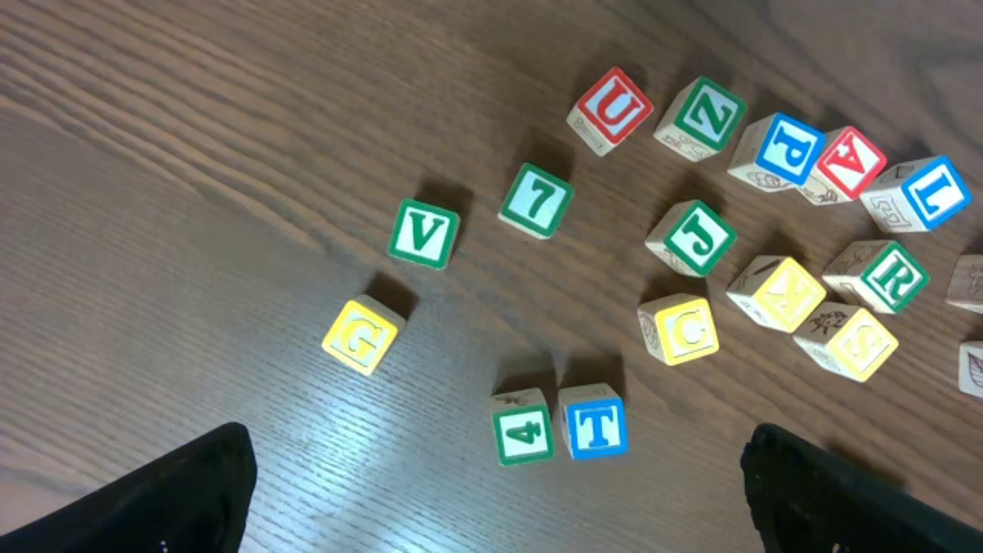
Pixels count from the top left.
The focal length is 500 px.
The fingertips would draw level with the yellow cube at (366, 327) after a forward move of 14.8 cm.
With respect to the gripper tips, the lateral displacement of the B-sided cube at (845, 338) is 18.8 cm to the right.
Laterally, the yellow cube at (366, 327) lies away from the gripper tips by 6.6 cm to the left.
